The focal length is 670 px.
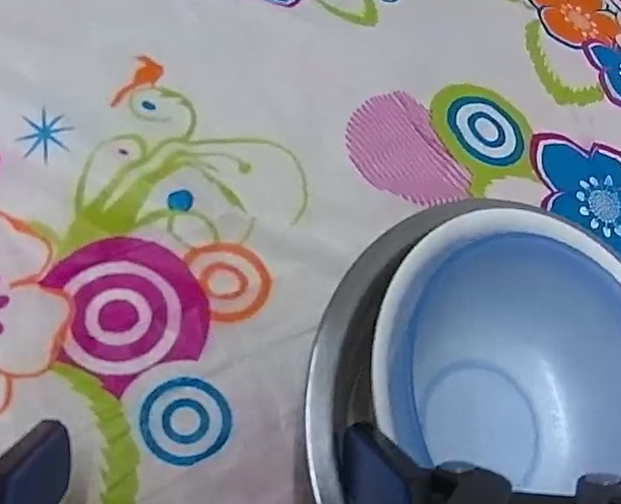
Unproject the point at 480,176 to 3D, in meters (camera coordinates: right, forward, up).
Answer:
(0.074, 0.279, 0.032)

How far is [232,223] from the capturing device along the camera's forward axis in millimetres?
230

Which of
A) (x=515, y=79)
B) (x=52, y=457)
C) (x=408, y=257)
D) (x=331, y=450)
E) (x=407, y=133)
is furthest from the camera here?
(x=515, y=79)

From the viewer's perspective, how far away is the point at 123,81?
0.247 meters

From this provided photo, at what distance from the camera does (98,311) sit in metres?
0.201

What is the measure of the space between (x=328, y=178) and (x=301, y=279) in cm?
4.6

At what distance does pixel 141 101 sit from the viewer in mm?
245

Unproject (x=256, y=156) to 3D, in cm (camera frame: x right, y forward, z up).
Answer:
(-2.0, 24.8, 3.6)

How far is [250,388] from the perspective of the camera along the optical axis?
8.03 inches

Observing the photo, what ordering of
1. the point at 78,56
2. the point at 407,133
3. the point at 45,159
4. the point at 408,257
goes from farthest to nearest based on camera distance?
the point at 407,133, the point at 78,56, the point at 45,159, the point at 408,257

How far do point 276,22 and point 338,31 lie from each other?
0.030 metres

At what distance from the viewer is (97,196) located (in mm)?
220

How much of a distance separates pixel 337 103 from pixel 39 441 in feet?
0.633

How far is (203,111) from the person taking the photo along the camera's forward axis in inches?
9.89

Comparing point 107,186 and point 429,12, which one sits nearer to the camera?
point 107,186

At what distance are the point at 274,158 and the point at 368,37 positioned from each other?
94mm

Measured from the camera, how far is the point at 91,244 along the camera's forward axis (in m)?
0.211

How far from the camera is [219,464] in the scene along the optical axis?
7.46 inches

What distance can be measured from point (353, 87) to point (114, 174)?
0.113 meters

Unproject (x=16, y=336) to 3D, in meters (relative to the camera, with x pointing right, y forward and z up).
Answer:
(-0.089, 0.187, -0.026)

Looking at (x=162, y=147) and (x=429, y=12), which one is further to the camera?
(x=429, y=12)

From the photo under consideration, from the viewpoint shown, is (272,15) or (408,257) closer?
(408,257)
